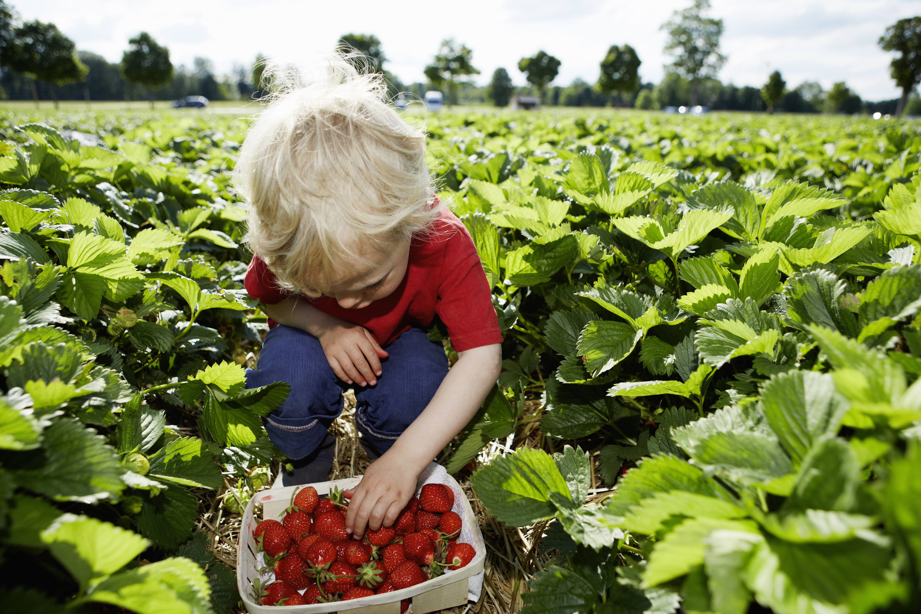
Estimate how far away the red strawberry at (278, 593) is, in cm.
58.5
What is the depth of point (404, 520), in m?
0.633
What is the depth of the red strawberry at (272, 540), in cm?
61.9
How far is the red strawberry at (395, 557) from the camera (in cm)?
60.2
